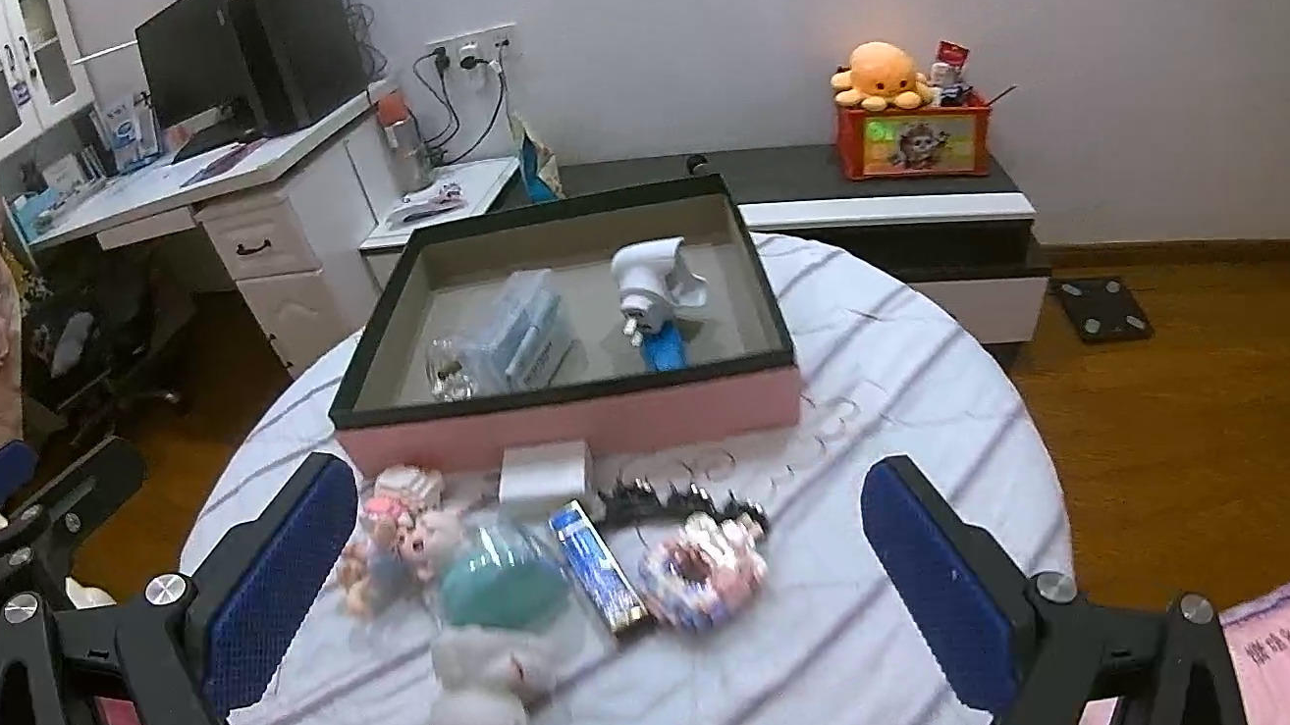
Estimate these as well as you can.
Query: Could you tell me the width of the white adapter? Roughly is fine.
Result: About 2 inches.
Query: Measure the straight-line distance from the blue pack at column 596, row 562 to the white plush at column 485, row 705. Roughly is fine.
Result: About 4 inches.
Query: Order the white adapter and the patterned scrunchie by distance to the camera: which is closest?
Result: The patterned scrunchie.
